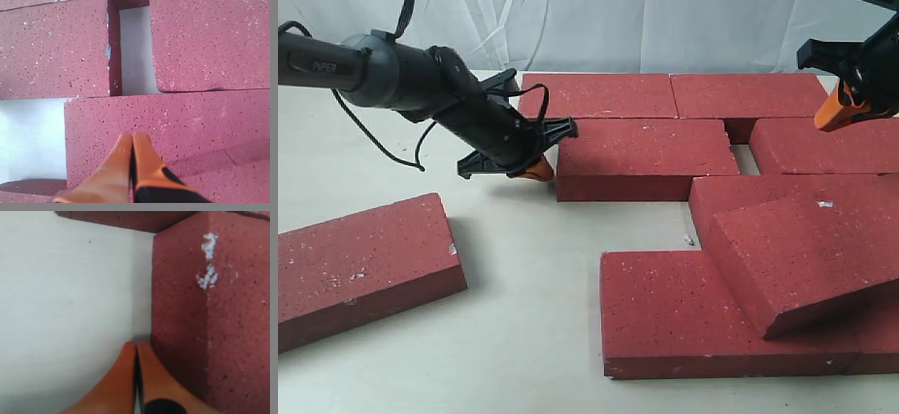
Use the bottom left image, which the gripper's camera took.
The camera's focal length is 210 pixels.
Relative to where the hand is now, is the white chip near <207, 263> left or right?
right
